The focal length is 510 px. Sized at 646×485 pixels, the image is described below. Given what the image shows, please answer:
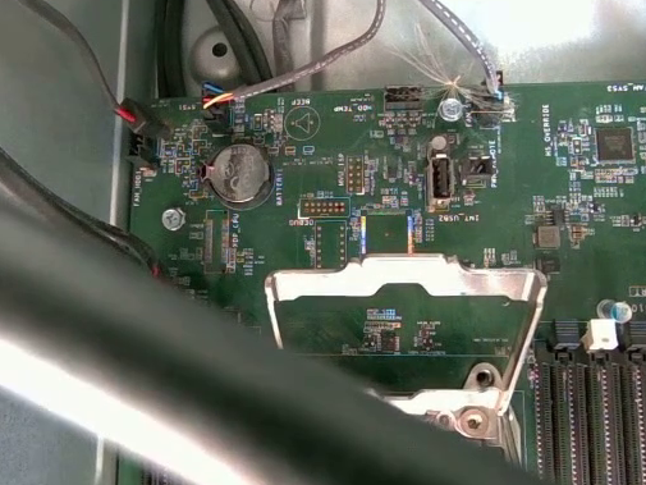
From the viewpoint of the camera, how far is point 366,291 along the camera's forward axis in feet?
0.531

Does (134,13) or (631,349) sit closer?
(631,349)

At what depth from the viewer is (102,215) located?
0.541ft

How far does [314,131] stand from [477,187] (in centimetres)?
5.8

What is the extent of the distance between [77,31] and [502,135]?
134mm

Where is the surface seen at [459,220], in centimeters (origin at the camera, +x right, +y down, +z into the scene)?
(4.4, -0.7, 16.4)

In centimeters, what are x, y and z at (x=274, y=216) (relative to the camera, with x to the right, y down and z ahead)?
(-1.6, -0.9, 17.1)

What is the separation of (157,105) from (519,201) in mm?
129

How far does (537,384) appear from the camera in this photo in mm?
153

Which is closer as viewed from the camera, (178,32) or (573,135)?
(573,135)

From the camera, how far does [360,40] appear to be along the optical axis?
156mm

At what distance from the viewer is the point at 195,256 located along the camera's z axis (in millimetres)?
172

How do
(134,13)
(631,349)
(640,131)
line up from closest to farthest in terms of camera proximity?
1. (631,349)
2. (640,131)
3. (134,13)

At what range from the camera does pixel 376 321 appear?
162 mm

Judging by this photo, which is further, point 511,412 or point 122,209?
point 122,209

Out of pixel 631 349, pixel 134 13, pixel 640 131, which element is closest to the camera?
pixel 631 349

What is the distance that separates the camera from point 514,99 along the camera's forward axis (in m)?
0.168

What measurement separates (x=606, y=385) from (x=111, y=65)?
0.188 metres

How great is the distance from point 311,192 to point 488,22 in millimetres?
94

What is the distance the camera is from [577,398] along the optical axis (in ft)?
0.491

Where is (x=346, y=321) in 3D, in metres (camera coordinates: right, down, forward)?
(0.007, 0.026, 0.163)

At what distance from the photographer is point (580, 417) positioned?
5.87 inches

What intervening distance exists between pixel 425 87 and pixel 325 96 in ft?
0.111
